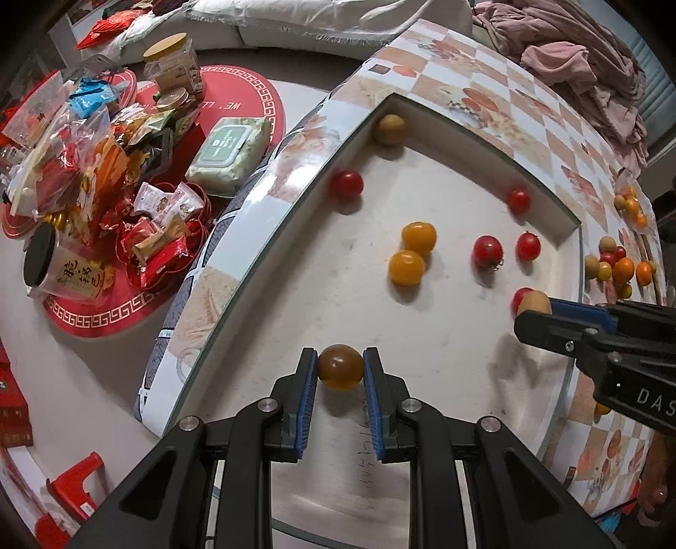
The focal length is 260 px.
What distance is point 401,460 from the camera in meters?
0.065

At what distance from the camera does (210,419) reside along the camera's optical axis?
126 millimetres

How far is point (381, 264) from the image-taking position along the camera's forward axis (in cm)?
15.8

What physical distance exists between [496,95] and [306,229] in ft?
1.139

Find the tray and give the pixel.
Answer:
(546,186)

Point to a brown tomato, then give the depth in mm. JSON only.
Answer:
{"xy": [341, 366], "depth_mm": 111}

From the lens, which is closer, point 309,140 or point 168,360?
point 168,360

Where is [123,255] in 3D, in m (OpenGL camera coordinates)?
(-0.330, 0.050, -0.291)

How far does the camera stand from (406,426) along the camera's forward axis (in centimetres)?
7.3

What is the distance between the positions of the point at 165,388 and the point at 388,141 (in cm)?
23.7

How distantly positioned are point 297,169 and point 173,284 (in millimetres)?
263

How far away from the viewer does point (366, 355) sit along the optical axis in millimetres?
114

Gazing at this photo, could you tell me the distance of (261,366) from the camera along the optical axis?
0.450ft

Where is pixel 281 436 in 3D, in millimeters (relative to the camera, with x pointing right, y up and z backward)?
(-18, -44, -68)

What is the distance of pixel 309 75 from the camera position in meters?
0.928

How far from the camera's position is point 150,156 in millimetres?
304

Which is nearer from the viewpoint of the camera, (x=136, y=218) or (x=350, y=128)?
(x=350, y=128)

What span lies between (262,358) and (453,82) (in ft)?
1.219

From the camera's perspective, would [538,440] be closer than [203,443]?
No
